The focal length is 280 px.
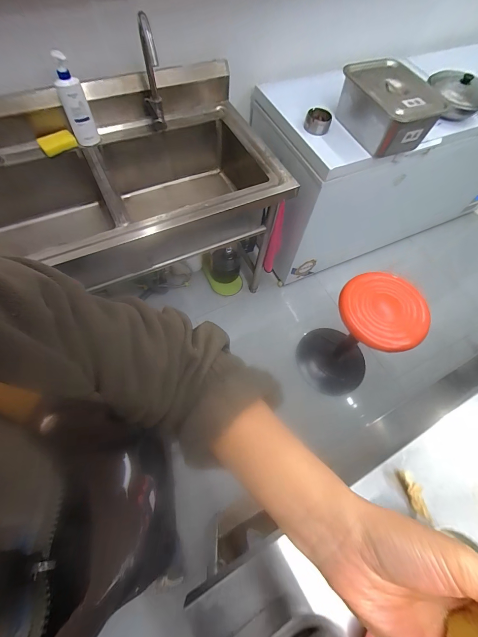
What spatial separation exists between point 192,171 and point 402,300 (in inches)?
39.00

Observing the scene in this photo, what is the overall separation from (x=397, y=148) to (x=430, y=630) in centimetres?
127.0

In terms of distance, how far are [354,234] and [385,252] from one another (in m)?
0.514

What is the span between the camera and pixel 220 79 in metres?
1.061

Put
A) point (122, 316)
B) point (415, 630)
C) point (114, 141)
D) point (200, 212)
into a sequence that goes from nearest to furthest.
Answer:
point (415, 630)
point (122, 316)
point (200, 212)
point (114, 141)

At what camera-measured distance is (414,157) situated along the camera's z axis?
3.745ft

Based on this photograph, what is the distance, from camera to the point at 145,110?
3.216 ft

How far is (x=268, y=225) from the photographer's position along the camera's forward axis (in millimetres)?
1169

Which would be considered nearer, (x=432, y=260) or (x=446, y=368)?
(x=446, y=368)

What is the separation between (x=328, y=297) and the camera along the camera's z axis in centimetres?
163.8

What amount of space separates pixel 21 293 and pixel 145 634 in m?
1.600

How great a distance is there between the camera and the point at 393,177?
120.3cm

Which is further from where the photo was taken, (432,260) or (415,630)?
(432,260)

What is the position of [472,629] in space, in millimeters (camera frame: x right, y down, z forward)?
(128, 171, 154)

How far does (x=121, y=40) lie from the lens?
0.767 meters

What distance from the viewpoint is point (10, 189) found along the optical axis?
98.0 cm

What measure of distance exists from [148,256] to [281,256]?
743mm

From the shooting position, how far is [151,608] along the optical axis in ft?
3.819

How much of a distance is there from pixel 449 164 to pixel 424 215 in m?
0.417

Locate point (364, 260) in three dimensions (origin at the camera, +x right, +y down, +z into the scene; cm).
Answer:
(79.8, -37.0, 178.2)

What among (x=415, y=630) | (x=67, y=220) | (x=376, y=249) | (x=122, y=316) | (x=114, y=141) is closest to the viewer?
(x=415, y=630)

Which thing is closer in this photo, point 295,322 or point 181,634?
point 181,634

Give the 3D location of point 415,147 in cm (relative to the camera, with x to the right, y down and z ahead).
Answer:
(67.9, -65.8, 108.2)
